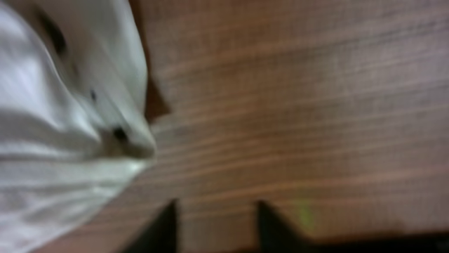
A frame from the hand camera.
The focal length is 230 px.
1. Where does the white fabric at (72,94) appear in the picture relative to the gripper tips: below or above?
Above.
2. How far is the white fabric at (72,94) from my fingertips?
0.095 m.
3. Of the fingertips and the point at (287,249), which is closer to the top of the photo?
The fingertips.
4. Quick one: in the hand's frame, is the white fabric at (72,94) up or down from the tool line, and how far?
Up 0.037 m.
